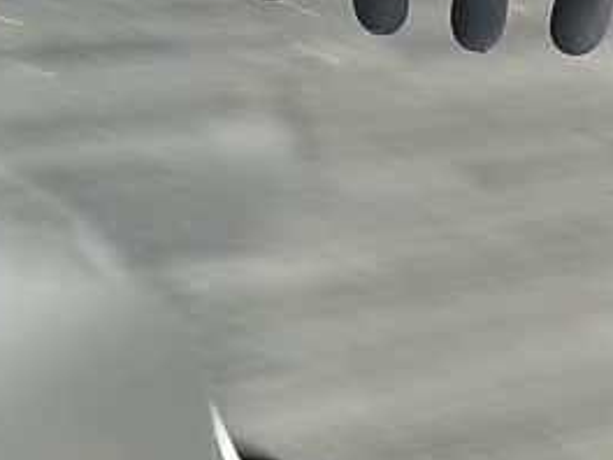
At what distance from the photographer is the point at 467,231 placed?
608mm

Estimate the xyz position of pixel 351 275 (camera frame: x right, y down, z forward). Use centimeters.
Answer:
(3.8, 3.7, 60.8)

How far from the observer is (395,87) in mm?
597

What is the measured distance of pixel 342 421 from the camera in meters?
0.607

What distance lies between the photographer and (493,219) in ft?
1.995

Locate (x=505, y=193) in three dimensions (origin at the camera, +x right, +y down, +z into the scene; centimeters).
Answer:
(17.1, -3.2, 61.0)

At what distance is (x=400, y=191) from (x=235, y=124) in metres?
0.142

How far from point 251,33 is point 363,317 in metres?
0.247

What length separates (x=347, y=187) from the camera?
1.973 ft

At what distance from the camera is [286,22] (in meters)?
0.596

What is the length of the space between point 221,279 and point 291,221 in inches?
2.85

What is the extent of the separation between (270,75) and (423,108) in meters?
0.127

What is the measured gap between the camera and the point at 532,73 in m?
0.604

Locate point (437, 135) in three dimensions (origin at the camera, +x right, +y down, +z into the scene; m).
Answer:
(0.109, -0.079, 0.598)

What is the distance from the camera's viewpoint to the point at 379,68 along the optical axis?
597mm

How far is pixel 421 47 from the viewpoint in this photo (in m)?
0.602
